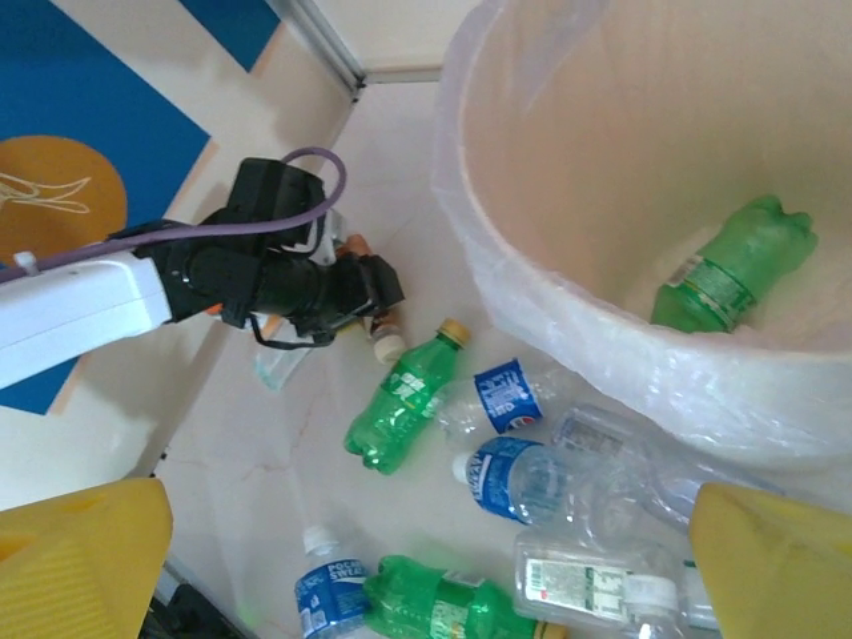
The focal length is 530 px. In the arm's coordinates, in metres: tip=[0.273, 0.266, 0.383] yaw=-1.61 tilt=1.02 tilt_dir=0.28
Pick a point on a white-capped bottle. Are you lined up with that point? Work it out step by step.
White-capped bottle: at (510, 396)
Spot straight below the gripper: (643, 570)
Gap right in the image ≈ -0.082 m
Gap up in the image ≈ 0.132 m
Image right, in the arm's axes = (cos(yaw), sin(yaw)) = (cos(-1.61), sin(-1.61)) = (-0.039, -0.999)
Image up, in the arm's axes = (-sin(yaw), cos(yaw)) = (0.999, -0.039)
Move = gap right * image right + gap up * image up = -0.082 * (-0.039, -0.999) + 0.132 * (0.999, -0.039) = (0.135, 0.077) m
Target = tip + move = (0.273, 0.266) + (0.135, 0.077) = (0.408, 0.343) m
Length of the move = sqrt(0.135^2 + 0.077^2) = 0.155 m
Lined up (within 0.02 m)? 0.155 >= 0.02, so no
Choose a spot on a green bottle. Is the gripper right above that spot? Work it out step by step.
Green bottle: at (764, 242)
Spot straight below the gripper: (643, 570)
Gap right in the image ≈ 0.122 m
Gap up in the image ≈ 0.213 m
Image right, in the arm's axes = (cos(yaw), sin(yaw)) = (cos(-1.61), sin(-1.61)) = (-0.039, -0.999)
Image up, in the arm's axes = (-sin(yaw), cos(yaw)) = (0.999, -0.039)
Move = gap right * image right + gap up * image up = 0.122 * (-0.039, -0.999) + 0.213 * (0.999, -0.039) = (0.208, -0.130) m
Target = tip + move = (0.273, 0.266) + (0.208, -0.130) = (0.481, 0.136) m
Length of the move = sqrt(0.208^2 + (-0.130)^2) = 0.245 m
Lined up (within 0.02 m)? 0.245 >= 0.02, so no
